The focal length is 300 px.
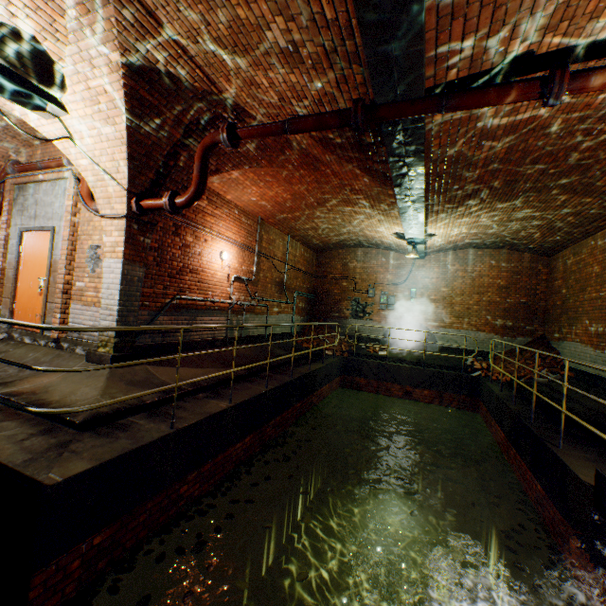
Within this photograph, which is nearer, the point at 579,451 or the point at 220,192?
the point at 579,451

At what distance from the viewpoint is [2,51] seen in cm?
371

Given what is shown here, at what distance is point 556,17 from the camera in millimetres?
2918

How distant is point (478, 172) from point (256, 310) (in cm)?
696

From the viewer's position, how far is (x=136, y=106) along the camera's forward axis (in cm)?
430

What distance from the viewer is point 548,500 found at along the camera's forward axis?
14.6 feet

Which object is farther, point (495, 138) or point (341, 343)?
point (341, 343)

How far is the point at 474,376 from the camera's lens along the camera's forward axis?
33.0 ft

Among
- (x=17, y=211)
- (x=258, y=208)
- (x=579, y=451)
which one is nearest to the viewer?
(x=579, y=451)

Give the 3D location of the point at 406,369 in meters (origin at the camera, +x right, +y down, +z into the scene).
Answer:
(3.71, 2.39, 10.85)

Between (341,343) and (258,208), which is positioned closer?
(258,208)

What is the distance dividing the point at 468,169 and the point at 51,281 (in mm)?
8533

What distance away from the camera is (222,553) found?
5137 mm

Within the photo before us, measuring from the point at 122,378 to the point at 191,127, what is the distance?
4.29 metres

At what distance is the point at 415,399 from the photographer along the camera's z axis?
1074cm

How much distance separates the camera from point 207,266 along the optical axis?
760 centimetres

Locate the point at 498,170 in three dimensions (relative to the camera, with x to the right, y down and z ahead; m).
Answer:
(3.82, -2.58, 5.92)

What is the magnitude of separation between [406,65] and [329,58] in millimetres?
883

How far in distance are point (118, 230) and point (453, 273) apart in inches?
469

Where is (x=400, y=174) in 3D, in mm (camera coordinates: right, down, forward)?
(1777, -2349, 5547)

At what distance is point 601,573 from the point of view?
9.79ft

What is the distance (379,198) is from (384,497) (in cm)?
988

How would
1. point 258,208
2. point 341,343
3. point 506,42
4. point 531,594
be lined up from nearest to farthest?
1. point 506,42
2. point 531,594
3. point 258,208
4. point 341,343
